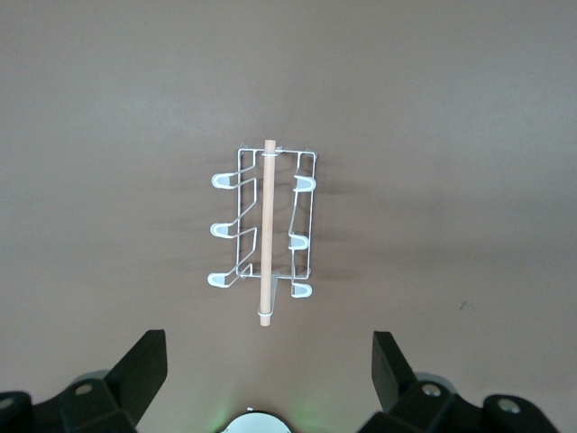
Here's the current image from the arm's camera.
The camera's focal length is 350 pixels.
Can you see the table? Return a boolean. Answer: true
